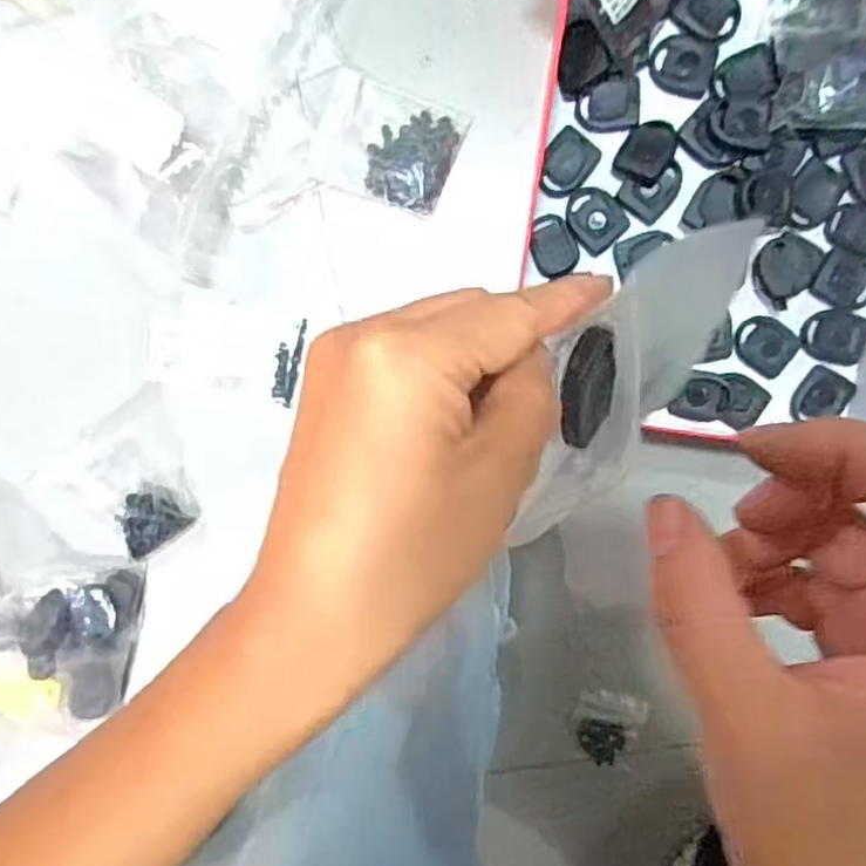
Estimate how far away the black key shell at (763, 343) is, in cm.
48.8
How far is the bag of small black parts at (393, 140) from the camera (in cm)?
49.0
